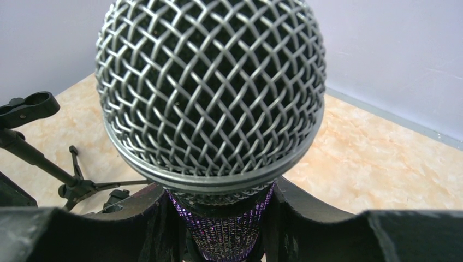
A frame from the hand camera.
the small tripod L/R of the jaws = Left.
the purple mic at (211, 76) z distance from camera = 51mm.
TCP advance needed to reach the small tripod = 109mm.
